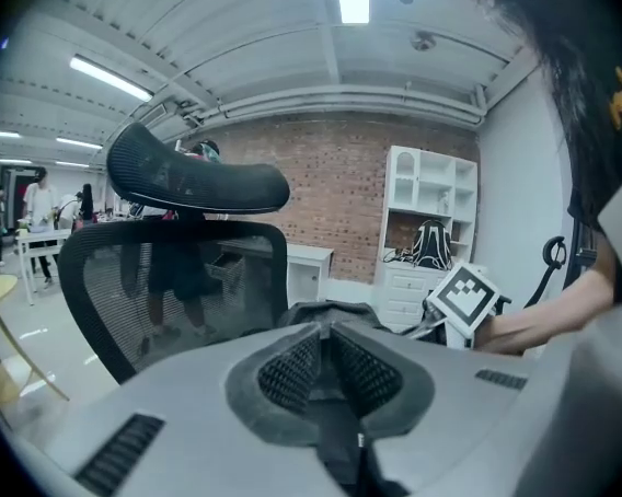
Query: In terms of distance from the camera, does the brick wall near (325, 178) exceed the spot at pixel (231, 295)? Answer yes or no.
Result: yes
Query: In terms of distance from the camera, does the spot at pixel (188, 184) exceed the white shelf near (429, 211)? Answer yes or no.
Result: no
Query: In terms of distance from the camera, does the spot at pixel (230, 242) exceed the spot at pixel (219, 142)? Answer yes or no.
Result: no
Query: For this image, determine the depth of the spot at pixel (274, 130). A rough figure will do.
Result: 1.9 m
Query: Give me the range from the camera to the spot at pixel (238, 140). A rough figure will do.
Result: 2.1 m
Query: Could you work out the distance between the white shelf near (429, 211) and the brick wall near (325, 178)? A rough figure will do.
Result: 1.2 m
